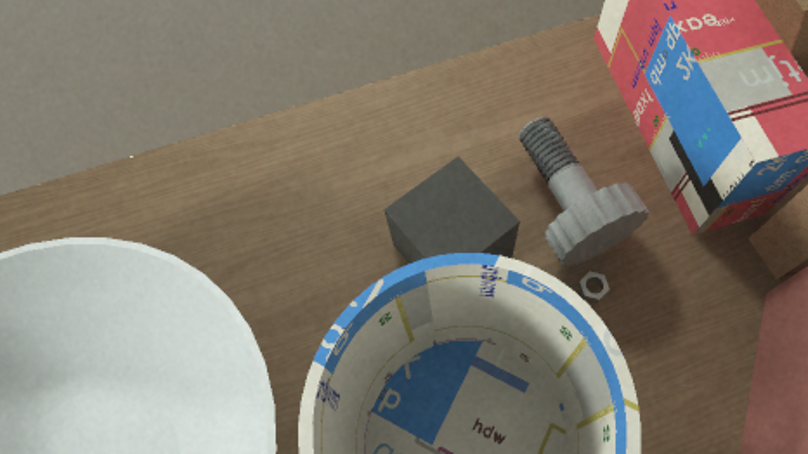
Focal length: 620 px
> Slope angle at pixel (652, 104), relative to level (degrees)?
90
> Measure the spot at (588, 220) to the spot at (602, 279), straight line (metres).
0.042
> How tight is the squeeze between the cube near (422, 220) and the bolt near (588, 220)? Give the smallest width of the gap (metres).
0.014
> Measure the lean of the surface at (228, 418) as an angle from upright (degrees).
51
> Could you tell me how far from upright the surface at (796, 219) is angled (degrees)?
0
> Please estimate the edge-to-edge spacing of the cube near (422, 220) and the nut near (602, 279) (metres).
0.035
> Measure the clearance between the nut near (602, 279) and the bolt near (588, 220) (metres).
0.007
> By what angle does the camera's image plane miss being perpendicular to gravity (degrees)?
23
